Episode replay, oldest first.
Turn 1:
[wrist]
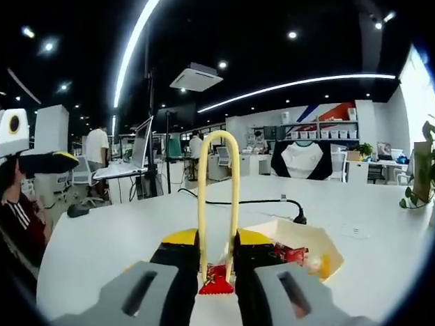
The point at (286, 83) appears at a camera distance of 2.9m.
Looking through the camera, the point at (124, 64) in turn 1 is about 1.6m away.
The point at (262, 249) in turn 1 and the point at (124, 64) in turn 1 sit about 2.8m from each other.
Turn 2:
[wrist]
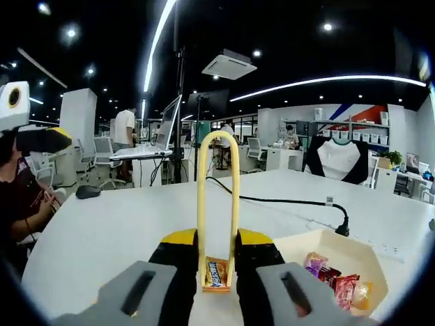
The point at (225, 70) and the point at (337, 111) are 4.0m apart.
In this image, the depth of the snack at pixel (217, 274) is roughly 0.1m.
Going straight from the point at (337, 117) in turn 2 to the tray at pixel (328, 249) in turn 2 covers 5.4m.
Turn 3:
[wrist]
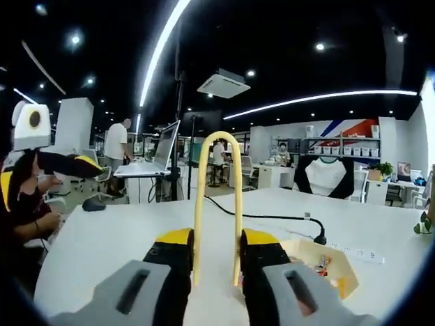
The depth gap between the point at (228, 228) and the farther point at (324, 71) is 1.6m.
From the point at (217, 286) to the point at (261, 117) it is 5.9m.
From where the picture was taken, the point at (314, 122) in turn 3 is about 4.4m away.
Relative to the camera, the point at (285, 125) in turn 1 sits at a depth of 4.7m.
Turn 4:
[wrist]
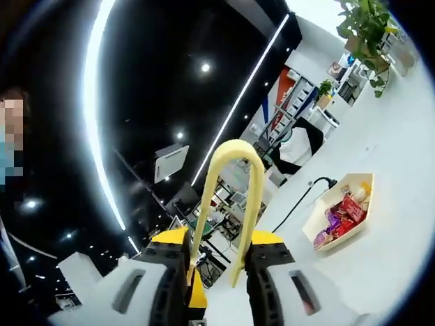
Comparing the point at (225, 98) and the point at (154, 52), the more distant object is the point at (225, 98).
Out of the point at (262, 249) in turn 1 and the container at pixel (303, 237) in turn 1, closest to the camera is the point at (262, 249) in turn 1.
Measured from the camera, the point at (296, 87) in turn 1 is 3.6m away.
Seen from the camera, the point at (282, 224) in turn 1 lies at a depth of 0.3m.
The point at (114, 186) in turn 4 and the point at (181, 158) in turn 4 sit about 1.8m from each other.
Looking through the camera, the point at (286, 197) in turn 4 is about 0.8m away.
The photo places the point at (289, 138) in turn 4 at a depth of 1.1m.
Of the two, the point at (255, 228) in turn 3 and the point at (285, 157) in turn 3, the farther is the point at (285, 157) in turn 3.
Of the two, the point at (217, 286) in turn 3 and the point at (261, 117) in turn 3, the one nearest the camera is the point at (217, 286) in turn 3.
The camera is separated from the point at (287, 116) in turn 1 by 4.5m.
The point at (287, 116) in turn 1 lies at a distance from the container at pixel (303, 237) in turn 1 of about 5.2m.
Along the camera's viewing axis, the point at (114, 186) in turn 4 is 2.7m out.
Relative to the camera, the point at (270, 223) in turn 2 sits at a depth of 0.3m.
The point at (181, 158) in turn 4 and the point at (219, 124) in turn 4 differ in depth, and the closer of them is the point at (181, 158) in turn 4.
